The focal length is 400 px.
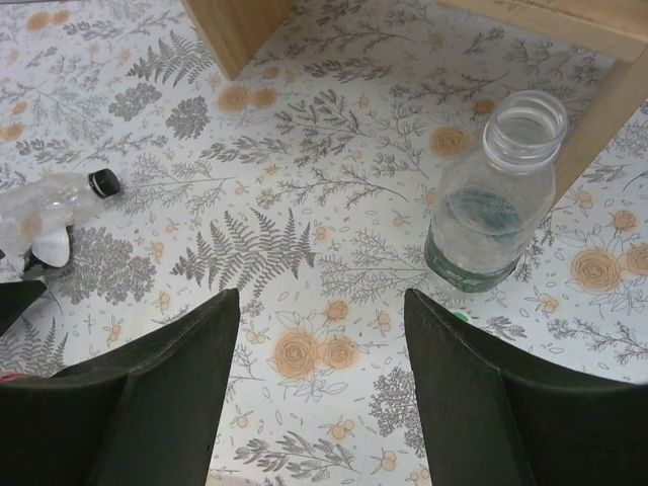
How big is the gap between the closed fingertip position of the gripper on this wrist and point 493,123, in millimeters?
102

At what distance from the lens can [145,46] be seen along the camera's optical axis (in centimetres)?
54.5

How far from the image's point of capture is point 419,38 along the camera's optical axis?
0.463 metres

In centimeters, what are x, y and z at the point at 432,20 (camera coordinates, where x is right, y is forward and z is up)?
(12.9, 46.9, 27.0)

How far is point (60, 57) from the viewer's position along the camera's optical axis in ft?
1.871

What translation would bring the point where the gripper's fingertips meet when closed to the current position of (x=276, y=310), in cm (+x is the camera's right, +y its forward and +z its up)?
(-4.5, 24.1, -4.2)

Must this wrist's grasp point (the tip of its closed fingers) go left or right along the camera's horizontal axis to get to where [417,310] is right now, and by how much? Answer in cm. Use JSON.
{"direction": "right", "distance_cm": 3.1}

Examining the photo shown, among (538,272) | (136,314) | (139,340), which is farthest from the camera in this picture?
(136,314)

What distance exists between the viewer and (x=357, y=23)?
488 millimetres

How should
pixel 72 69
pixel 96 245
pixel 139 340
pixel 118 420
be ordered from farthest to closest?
pixel 72 69, pixel 96 245, pixel 139 340, pixel 118 420

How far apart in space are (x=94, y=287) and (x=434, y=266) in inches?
14.31

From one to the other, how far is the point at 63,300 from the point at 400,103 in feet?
1.423

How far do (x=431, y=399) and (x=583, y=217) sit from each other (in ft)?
1.110

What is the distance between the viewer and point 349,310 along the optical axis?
377 millimetres

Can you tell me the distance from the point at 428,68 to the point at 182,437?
459 millimetres

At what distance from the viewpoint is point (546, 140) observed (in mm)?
164

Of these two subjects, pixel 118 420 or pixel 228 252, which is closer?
pixel 118 420

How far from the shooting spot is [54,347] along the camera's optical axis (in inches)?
16.60

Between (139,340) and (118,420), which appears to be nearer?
(118,420)

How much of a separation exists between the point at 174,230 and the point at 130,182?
9.4 centimetres

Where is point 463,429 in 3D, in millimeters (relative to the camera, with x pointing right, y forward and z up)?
(30, 85, -39)

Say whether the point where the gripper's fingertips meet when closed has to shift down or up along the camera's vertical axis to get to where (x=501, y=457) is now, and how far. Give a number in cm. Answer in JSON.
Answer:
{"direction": "down", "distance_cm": 1.7}

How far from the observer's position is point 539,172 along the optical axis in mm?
173

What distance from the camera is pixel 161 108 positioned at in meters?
0.502

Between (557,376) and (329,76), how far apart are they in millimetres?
461

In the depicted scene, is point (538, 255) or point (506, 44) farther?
point (506, 44)

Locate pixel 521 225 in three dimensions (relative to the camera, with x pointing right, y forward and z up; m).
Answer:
(0.101, 0.201, 0.011)
